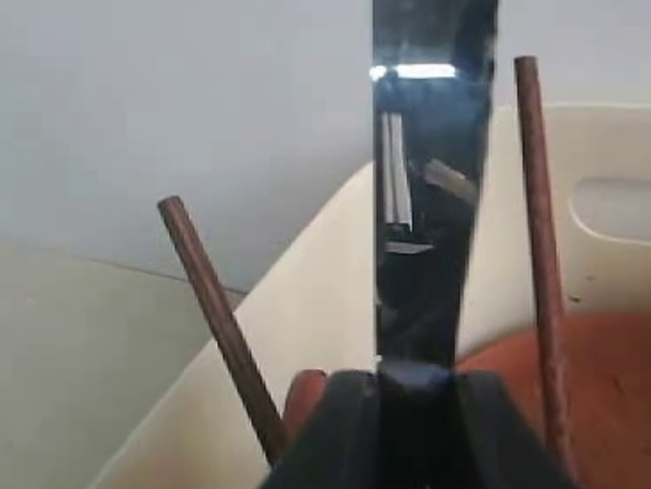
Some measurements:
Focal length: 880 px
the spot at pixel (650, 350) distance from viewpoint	10.4 in
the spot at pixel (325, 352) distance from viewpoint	10.2 in
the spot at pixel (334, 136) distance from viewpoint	13.2 in
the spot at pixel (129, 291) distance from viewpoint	20.6 in
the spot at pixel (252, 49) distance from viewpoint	12.7 in
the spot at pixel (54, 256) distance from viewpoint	22.9 in
